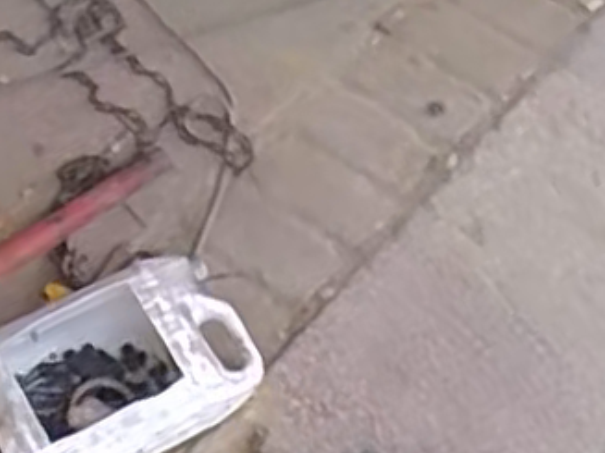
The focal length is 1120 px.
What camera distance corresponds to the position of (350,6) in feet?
6.281

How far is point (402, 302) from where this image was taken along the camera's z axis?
160.7 centimetres

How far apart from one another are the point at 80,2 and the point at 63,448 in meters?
0.895

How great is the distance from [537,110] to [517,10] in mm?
210

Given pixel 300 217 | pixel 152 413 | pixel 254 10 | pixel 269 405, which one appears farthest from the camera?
pixel 254 10

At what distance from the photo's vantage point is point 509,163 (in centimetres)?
170.9

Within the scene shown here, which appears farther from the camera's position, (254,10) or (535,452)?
(254,10)

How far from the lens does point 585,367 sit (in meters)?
1.522

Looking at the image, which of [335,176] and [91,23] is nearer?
[335,176]

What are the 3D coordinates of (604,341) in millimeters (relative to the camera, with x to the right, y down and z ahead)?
(412, 156, 1534)

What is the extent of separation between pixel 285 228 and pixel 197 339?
0.298 m

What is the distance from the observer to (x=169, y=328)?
143.4 centimetres

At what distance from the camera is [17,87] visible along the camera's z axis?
1.847 m

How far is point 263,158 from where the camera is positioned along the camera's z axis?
174.0 cm

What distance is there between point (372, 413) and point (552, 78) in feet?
2.124

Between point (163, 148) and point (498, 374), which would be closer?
point (498, 374)

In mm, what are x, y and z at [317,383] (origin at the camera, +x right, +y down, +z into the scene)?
(20, 215, 1545)

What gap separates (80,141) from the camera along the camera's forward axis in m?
1.780

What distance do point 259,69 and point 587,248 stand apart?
61.0 centimetres

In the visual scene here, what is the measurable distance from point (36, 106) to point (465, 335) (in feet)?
2.593

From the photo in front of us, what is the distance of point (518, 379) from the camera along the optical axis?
1524mm

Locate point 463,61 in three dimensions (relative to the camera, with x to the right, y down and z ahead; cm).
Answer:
(26.8, -27.4, 184.2)

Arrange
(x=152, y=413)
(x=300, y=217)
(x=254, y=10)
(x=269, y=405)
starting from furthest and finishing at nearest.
1. (x=254, y=10)
2. (x=300, y=217)
3. (x=269, y=405)
4. (x=152, y=413)
